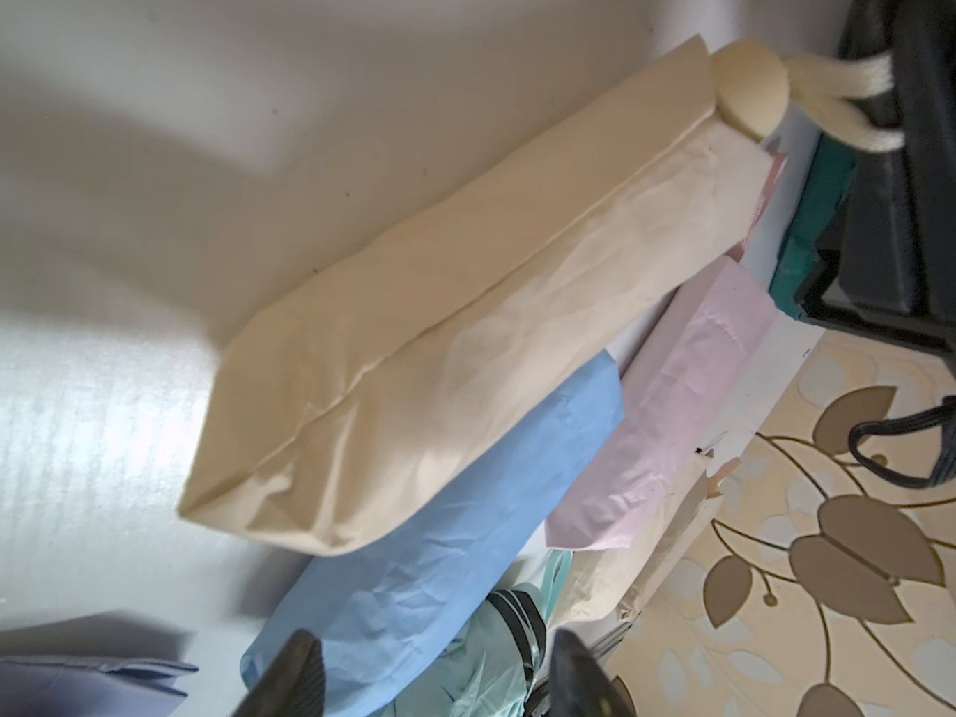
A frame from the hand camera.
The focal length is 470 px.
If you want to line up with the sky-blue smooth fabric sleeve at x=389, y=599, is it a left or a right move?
left

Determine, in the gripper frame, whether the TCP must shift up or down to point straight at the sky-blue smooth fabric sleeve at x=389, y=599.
Down

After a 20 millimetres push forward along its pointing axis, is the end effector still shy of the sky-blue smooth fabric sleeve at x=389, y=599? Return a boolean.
True

